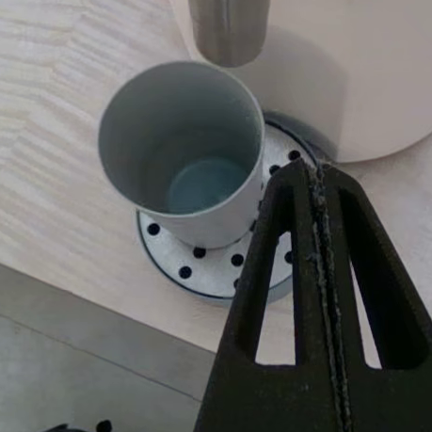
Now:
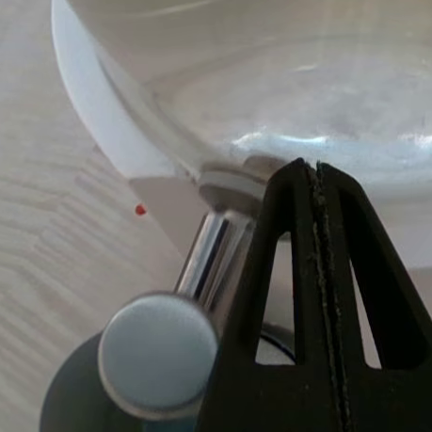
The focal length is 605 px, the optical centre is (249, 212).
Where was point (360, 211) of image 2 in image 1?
on the gripper
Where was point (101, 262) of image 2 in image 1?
[113, 87]
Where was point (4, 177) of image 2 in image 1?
[14, 20]
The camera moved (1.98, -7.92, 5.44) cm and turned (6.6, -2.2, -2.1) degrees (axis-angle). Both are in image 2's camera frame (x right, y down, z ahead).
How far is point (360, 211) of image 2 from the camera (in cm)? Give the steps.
In image 1: it moves with the camera, so can't triangulate
Estimated depth ≈ 11.3 cm
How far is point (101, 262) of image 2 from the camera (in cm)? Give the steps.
In image 1: (113, 87)
Lens distortion: small
Corrected for the turn = (113, 87) rotated by (-6.6, 2.2, 2.1) degrees = (143, 155)
Shift in y = 155 - 262 = -107 px
Pixels from centre = 155 - 212 = -57 px
Depth = (focal length * move down - pixels from centre * move ahead) / shift = (605 * (-7.92) - (-57) * 5.44) / (-107) = (-4791.6 - (-310.08)) / (-107) = -4481.52 / (-107) = 41.9 cm
